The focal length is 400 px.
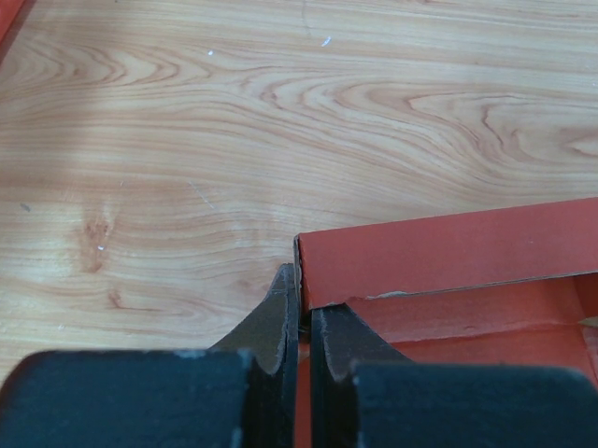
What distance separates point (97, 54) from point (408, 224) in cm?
20.7

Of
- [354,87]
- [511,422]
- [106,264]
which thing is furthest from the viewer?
[354,87]

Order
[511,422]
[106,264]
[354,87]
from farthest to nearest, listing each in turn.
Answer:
[354,87] > [106,264] > [511,422]

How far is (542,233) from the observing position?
105mm

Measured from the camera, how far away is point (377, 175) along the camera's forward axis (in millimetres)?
199

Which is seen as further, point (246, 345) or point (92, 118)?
point (92, 118)

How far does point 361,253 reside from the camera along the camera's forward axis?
0.349ft

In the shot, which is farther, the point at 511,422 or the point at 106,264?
the point at 106,264

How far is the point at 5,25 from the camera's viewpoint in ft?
0.718

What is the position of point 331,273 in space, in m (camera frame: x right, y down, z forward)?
(0.008, 0.013, 0.104)

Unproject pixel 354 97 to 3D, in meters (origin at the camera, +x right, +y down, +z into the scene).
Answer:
(0.029, -0.067, 0.212)

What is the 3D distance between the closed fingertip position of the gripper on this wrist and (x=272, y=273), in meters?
0.041

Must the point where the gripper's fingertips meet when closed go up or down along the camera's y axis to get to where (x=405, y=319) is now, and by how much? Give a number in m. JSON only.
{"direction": "down", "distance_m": 0.022}

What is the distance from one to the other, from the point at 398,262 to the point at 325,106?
0.425ft

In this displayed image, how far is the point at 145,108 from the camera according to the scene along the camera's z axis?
0.216 metres

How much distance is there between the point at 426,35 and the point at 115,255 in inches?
7.89

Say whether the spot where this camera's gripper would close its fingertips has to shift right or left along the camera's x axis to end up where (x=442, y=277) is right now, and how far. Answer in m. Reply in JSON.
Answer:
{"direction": "right", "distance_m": 0.034}

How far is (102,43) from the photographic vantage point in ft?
0.750

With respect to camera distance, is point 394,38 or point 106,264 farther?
point 394,38

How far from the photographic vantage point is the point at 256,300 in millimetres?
184

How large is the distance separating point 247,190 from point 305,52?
0.086 meters

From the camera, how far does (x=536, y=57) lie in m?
0.215

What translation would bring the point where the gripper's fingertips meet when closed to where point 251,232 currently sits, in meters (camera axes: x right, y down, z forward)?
(-0.025, -0.015, 0.044)

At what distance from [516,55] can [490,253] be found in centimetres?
16.5

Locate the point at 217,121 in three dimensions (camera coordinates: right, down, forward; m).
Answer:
(-0.042, -0.053, 0.211)

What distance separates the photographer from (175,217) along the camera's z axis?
7.76 inches

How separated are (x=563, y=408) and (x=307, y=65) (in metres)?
0.214
